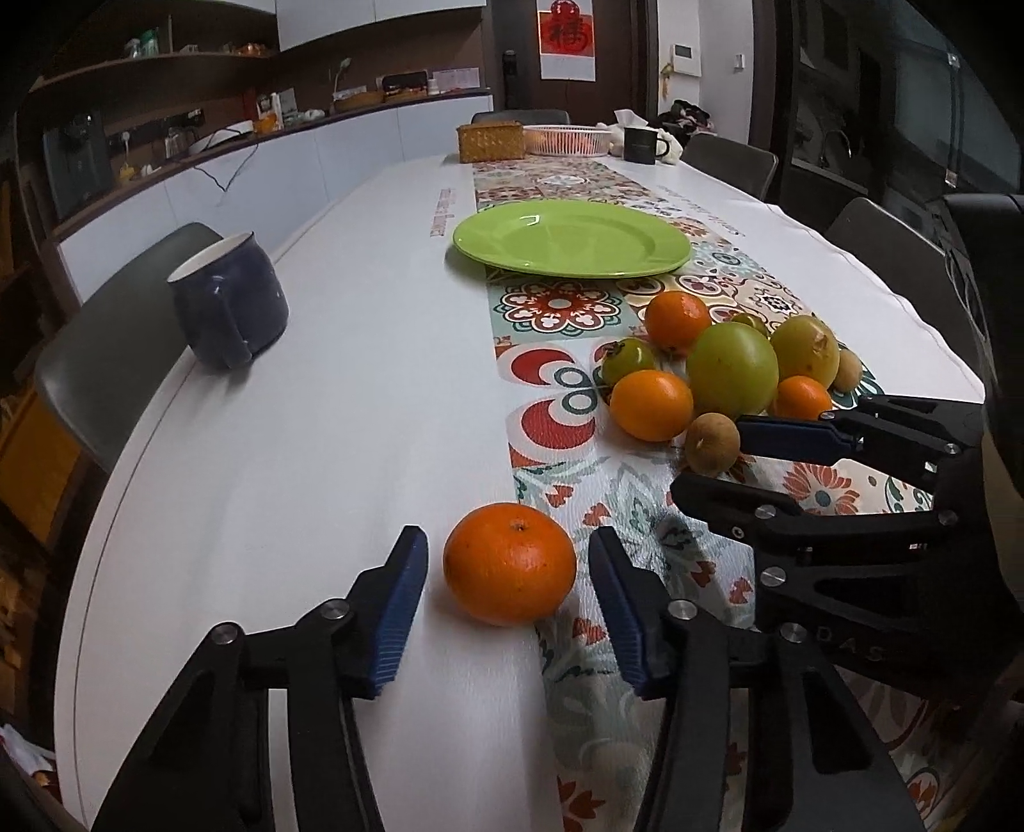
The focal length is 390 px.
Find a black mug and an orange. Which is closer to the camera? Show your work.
Black mug: pixel (641, 139), depth ≈ 71.7 cm
Orange: pixel (510, 561), depth ≈ 10.7 cm
Comparison: 10.7 < 71.7
Closer to the camera: orange
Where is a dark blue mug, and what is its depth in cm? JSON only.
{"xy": [229, 299], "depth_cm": 20.7}
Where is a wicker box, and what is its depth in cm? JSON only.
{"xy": [492, 139], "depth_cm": 73.1}
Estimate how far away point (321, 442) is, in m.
0.188
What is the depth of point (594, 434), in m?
0.181
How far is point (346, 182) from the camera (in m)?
1.575
